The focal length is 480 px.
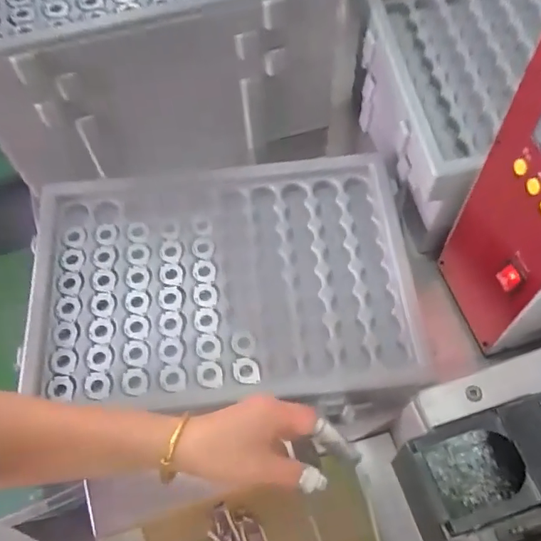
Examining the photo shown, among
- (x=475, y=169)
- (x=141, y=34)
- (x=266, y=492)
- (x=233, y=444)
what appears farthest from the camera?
(x=141, y=34)

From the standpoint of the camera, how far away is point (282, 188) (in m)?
0.585

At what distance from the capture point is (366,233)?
0.540 m

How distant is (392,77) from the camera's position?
0.603 m

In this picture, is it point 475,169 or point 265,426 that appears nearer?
point 265,426

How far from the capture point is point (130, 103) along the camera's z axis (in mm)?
566

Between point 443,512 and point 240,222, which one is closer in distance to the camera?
point 443,512

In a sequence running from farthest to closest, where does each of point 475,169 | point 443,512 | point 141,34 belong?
point 141,34, point 475,169, point 443,512

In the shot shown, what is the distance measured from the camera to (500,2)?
2.042ft

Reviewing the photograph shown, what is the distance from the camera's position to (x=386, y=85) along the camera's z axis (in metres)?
0.620

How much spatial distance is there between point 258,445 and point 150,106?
0.415 m

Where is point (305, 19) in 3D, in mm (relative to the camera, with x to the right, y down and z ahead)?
(38, -262, 559)

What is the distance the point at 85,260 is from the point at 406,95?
0.406 meters

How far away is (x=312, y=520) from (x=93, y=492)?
0.228 meters

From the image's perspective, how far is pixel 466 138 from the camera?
20.13 inches

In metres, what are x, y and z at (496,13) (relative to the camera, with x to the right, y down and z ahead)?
(0.269, -0.298, 0.617)

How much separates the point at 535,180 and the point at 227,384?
0.306m

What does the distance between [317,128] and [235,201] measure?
0.194m

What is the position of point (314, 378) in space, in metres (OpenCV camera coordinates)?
(0.043, 0.105, 0.448)

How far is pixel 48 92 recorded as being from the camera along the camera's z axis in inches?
21.25

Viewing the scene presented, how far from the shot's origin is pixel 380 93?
639mm

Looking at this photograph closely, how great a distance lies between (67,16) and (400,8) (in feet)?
1.211
